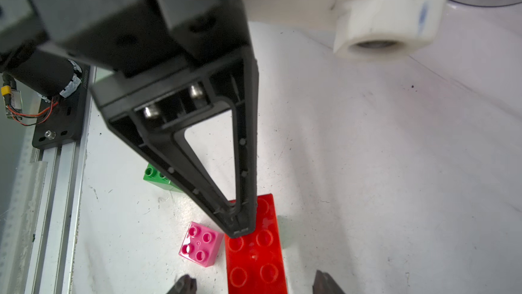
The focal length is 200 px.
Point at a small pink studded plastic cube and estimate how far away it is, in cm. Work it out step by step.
Pixel: (200, 247)
Endpoints: (184, 238), (218, 251)
Apparent size = √((218 − 184)² + (251 − 238)²) = 36 px
Physical size ≈ 3.5 cm
Depth = focal length × physical size / apparent size = 200 × 3.5 / 36 = 19.4 cm
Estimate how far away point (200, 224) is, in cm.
20.1
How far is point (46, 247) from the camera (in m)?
0.241
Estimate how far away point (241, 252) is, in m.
0.112
